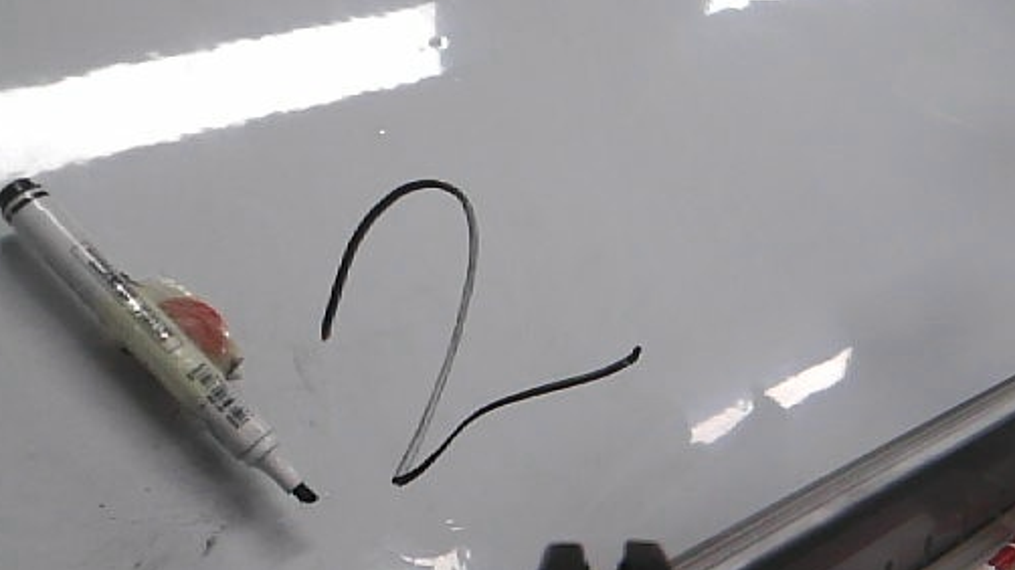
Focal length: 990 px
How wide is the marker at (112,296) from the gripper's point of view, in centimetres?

1.6

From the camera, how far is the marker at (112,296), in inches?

12.5

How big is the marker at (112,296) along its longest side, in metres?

0.136

